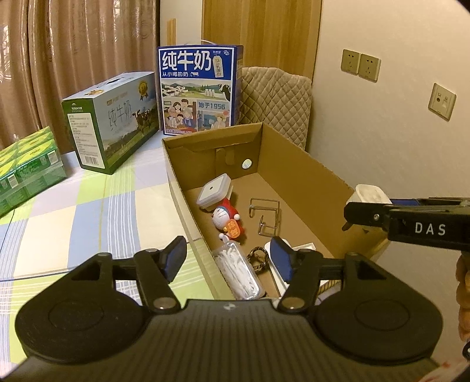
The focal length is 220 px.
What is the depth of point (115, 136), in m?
0.486
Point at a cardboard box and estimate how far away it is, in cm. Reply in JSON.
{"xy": [312, 197], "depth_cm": 36.3}
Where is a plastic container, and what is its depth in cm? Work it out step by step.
Location: (219, 189)
Edge pixels: (198, 205), (230, 181)
Size in pixels = √((230 − 198)² + (205 − 181)²) = 40 px
Real size ≈ 7.5 cm
Distance = focal length × real size / size in pixels = 220 × 7.5 / 40 = 41.2 cm
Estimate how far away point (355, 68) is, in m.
0.629
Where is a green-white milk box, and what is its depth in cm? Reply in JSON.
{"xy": [111, 117], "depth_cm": 45.2}
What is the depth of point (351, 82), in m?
0.673
